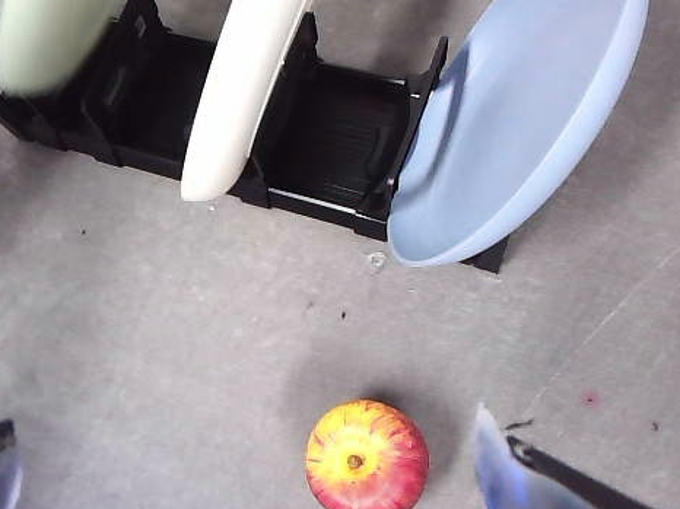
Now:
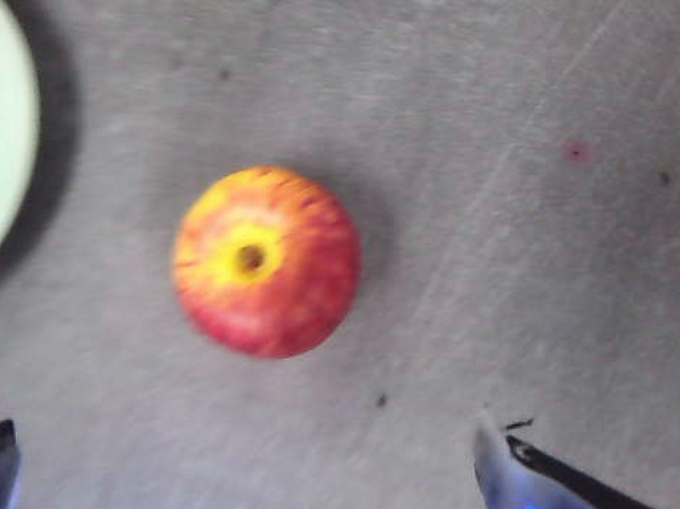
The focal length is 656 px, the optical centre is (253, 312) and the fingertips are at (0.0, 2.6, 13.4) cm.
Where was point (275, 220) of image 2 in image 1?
[372, 442]
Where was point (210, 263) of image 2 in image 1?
[330, 462]
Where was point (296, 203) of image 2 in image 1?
[387, 432]
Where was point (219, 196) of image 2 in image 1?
[338, 419]
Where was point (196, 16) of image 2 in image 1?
[327, 273]
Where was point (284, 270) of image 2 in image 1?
[377, 474]
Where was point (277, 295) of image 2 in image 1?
[371, 489]
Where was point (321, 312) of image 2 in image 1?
[400, 504]
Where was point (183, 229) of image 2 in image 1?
[313, 435]
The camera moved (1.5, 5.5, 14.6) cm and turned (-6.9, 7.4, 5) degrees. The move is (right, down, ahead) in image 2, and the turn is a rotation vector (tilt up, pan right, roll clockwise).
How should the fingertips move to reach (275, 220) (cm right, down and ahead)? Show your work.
In image 1: (372, 442)
Lens distortion: small
Corrected for the turn = (372, 442) rotated by (6.9, -7.4, -5) degrees = (292, 353)
Parallax in y = 353 − 220 = 133 px
Pixels from centre = 353 − 312 = 41 px
Depth = (focal length × move down − pixels from centre × move ahead) / parallax = (656 × 5.5 − 41 × 14.6) / 133 = (3608 − 598.6) / 133 = 3009.4 / 133 = 22.6 cm
Right of the camera = (x − centre x) × depth / focal length = (275 − 253) × 22.6 / 656 = 0.8 cm
Down from the camera = (y − centre y) × depth / focal length = (220 − 312) × 22.6 / 656 = -3.2 cm
From the fingertips = (right, down, depth) − fingertips = (0.8, -3.2, 22.6) − (0.0, 2.6, 13.4) = (0.8, -5.8, 9.2) cm
Between the fingers? no
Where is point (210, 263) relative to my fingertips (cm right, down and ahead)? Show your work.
In image 1: (330, 462)
Lens distortion: small
Corrected for the turn = (330, 462) rotated by (6.9, -7.4, -5) degrees = (253, 376)
Parallax in y = 376 − 263 = 113 px
Pixels from centre = 376 − 312 = 64 px
Depth = (focal length × move down − pixels from centre × move ahead) / parallax = (656 × 5.5 − 64 × 14.6) / 113 = (3608 − 934.4) / 113 = 2673.6 / 113 = 23.7 cm
Right of the camera = (x − centre x) × depth / focal length = (210 − 253) × 23.7 / 656 = -1.6 cm
Down from the camera = (y − centre y) × depth / focal length = (263 − 312) × 23.7 / 656 = -1.8 cm
From the fingertips = (right, down, depth) − fingertips = (-1.6, -1.8, 23.7) − (0.0, 2.6, 13.4) = (-1.6, -4.4, 10.3) cm
Between the fingers? no
